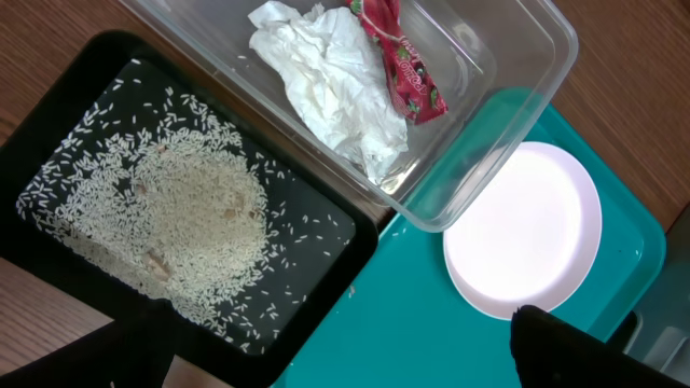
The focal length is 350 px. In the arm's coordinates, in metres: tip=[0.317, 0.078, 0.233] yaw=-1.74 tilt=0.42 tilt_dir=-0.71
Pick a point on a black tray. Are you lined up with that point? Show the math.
Black tray: pixel (29, 248)
Spot straight below the gripper: (288, 206)
Error right in the picture ≈ -0.212 m
Error up in the picture ≈ -0.031 m
Picture right, in the arm's axes = (cos(yaw), sin(yaw)) = (cos(-1.74), sin(-1.74)) = (-0.168, -0.986)
Picture up, in the arm's axes = (-sin(yaw), cos(yaw)) = (0.986, -0.168)
Move = error right * picture right + error up * picture up = -0.212 * (-0.168, -0.986) + (-0.031) * (0.986, -0.168) = (0.005, 0.214) m
Goal = tip + move = (0.317, 0.078) + (0.005, 0.214) = (0.322, 0.292) m
Distance to move = sqrt(0.005^2 + 0.214^2) = 0.214 m
Lined up (within 0.02 m)? 0.214 >= 0.02, so no
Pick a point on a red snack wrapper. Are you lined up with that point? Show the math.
Red snack wrapper: pixel (421, 106)
Spot straight below the gripper: (288, 206)
Error right in the picture ≈ 0.105 m
Error up in the picture ≈ 0.088 m
Picture right, in the arm's axes = (cos(yaw), sin(yaw)) = (cos(-1.74), sin(-1.74)) = (-0.168, -0.986)
Picture up, in the arm's axes = (-sin(yaw), cos(yaw)) = (0.986, -0.168)
Move = error right * picture right + error up * picture up = 0.105 * (-0.168, -0.986) + 0.088 * (0.986, -0.168) = (0.069, -0.118) m
Goal = tip + move = (0.317, 0.078) + (0.069, -0.118) = (0.386, -0.040) m
Distance to move = sqrt(0.069^2 + (-0.118)^2) = 0.137 m
Lined up (within 0.02 m)? 0.137 >= 0.02, so no
